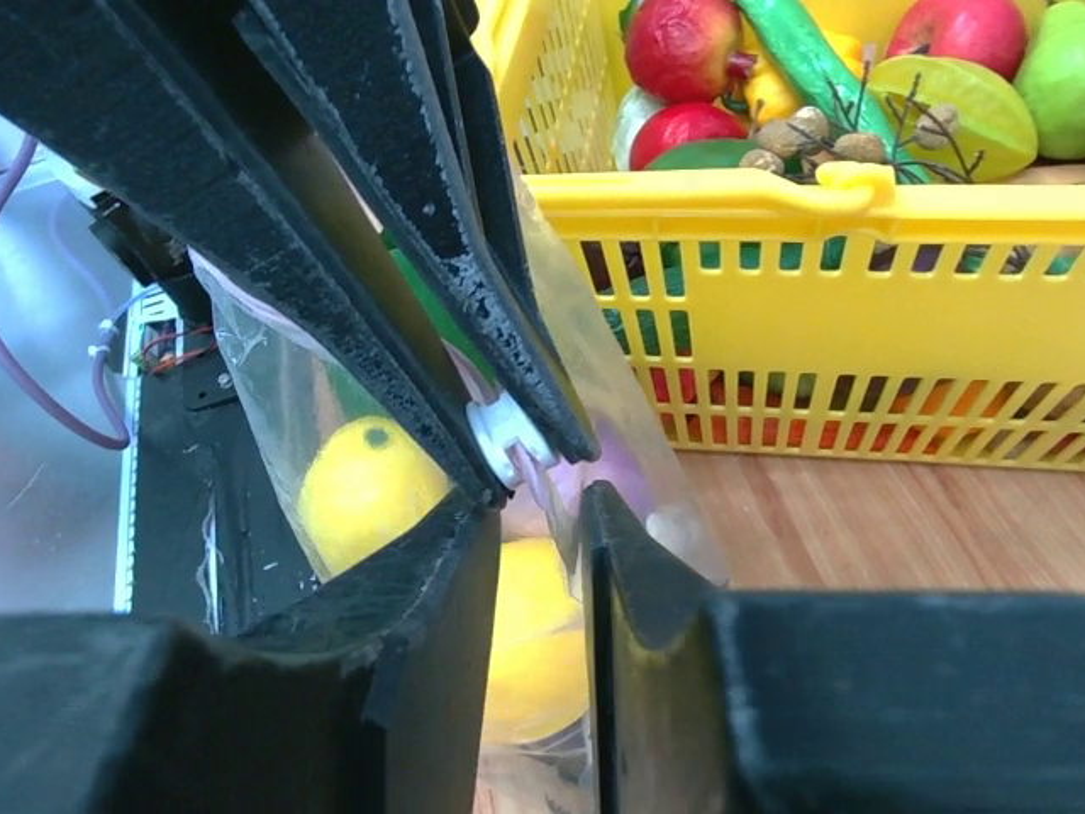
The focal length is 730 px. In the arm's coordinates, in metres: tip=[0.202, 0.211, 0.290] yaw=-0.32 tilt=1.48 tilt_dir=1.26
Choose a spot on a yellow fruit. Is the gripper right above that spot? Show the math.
Yellow fruit: pixel (373, 484)
Going straight down, the gripper lands at: (540, 490)
Error right in the picture: about -0.034 m
Error up in the picture: about 0.002 m
Picture right, in the arm's axes = (cos(yaw), sin(yaw)) = (cos(-0.32), sin(-0.32)) = (0.949, -0.315)
Picture up, in the arm's axes = (-sin(yaw), cos(yaw)) = (0.315, 0.949)
Move = error right * picture right + error up * picture up = -0.034 * (0.949, -0.315) + 0.002 * (0.315, 0.949) = (-0.032, 0.013) m
Goal = tip + move = (0.202, 0.211) + (-0.032, 0.013) = (0.170, 0.224) m
Length of the move = sqrt((-0.032)^2 + 0.013^2) = 0.035 m
Lined up (within 0.02 m)? 0.035 >= 0.02, so no
